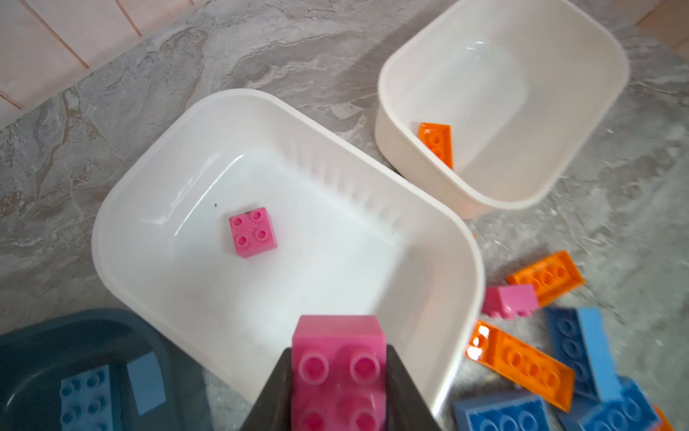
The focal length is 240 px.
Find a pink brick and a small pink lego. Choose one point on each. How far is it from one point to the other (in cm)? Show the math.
Pink brick: at (338, 344), depth ≈ 8.0 cm
Small pink lego: at (254, 240), depth ≈ 20.2 cm
Gap across the image ≈ 7.3 cm
Depth gap = 20.2 − 8.0 = 12.2 cm
Total distance = √(gap across the image² + depth gap²) = √(7.3² + 12.2²) = 14.2 cm
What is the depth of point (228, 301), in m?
0.202
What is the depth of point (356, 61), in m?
0.290
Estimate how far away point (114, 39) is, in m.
0.285
